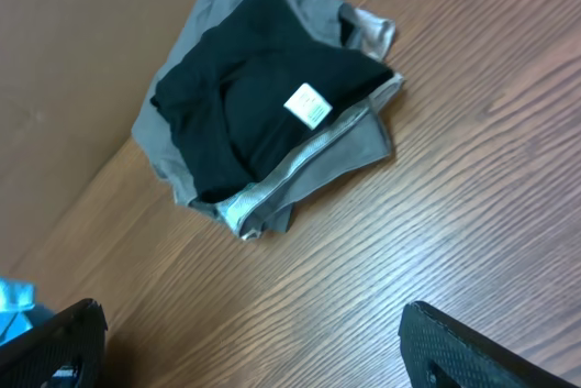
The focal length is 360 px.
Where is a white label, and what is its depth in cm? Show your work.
Pixel: (310, 107)
Edges: (294, 93), (323, 119)
Size in the image = √((323 - 294)² + (119 - 93)²) = 39 px
Real size ≈ 3.6 cm
Depth = focal length × real size / size in the image = 360 × 3.6 / 39 = 33.2 cm
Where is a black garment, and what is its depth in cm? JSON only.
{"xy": [256, 57], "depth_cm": 37.6}
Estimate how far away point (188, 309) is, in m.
0.454
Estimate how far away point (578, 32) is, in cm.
31.0
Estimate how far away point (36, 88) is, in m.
0.503
